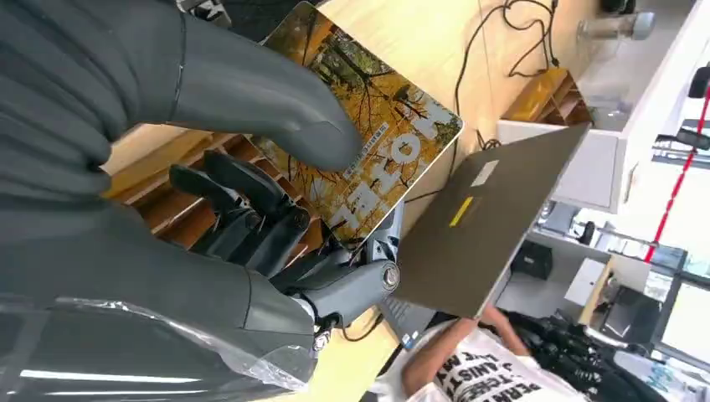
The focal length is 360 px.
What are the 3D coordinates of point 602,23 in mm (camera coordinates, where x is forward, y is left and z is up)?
(839, -578, 423)

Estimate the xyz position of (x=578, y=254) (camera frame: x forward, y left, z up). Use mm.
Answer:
(1920, -1189, -270)

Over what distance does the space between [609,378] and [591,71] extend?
111.6 cm

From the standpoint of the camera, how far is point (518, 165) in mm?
531

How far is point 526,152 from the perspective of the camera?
540mm

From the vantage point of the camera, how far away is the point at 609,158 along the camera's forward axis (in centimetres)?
61.1

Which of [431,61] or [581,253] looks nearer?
[431,61]

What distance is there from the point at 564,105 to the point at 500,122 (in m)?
0.154

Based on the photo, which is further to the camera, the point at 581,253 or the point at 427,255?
the point at 581,253

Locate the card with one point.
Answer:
(369, 142)

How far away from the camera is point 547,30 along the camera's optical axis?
0.732 meters

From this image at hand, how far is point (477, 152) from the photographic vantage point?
664 mm

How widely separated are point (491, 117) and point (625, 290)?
1591 millimetres

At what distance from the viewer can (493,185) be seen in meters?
0.548

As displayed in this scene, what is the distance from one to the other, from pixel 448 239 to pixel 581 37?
678 millimetres

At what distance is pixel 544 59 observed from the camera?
2.525ft

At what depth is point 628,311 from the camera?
1.693 metres
